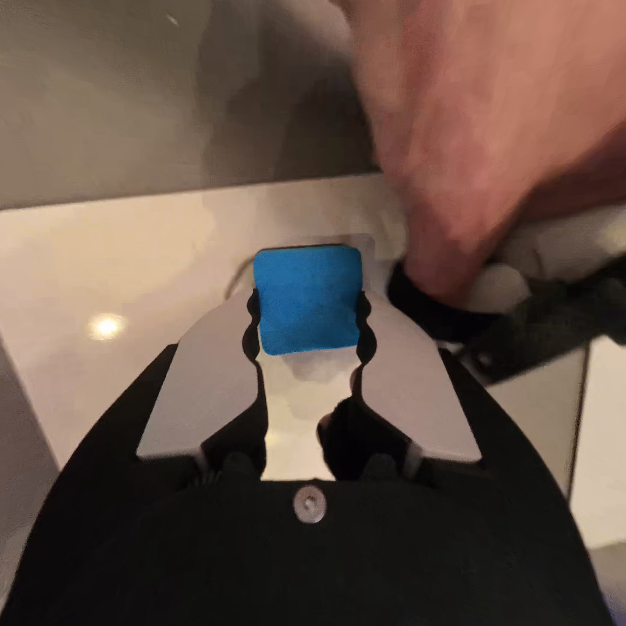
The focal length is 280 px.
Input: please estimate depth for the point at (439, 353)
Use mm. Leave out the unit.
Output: 91
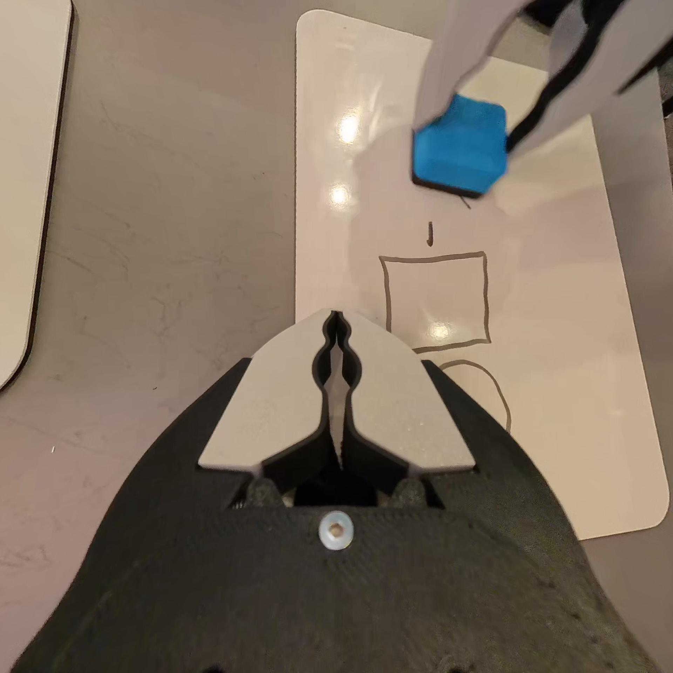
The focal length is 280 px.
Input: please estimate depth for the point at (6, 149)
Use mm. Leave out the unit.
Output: 125
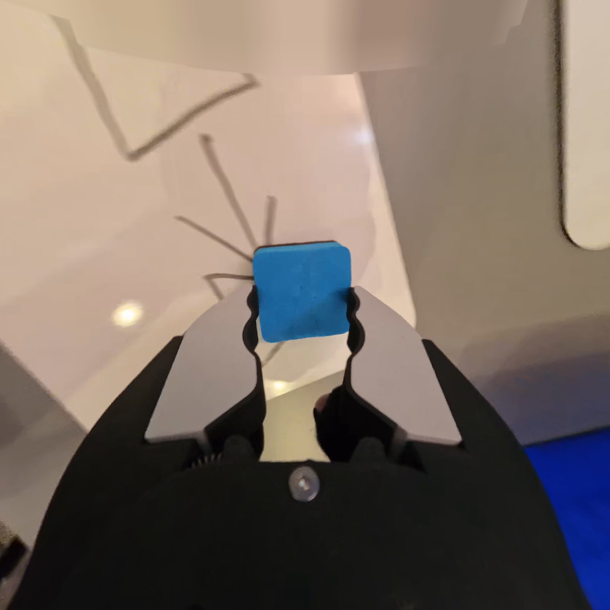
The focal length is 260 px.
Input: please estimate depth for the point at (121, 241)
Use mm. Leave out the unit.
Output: 135
